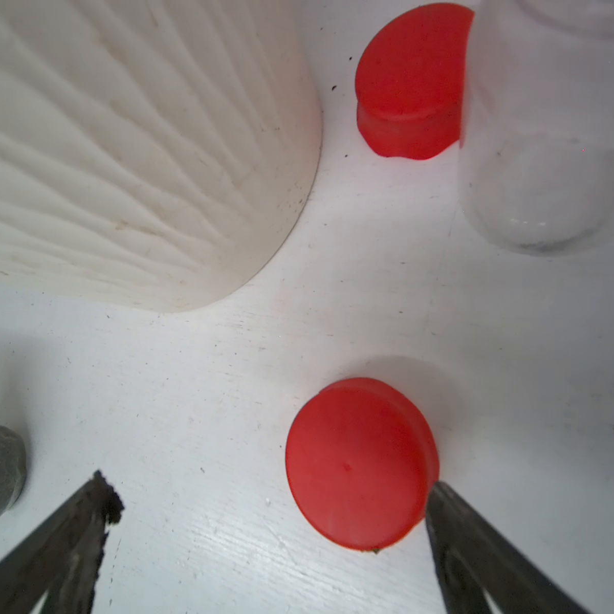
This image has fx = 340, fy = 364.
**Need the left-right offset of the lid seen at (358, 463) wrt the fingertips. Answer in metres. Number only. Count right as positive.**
0.041

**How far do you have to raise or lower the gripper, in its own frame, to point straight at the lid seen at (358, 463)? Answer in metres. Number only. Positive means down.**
0.039

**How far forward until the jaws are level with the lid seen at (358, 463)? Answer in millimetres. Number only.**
45

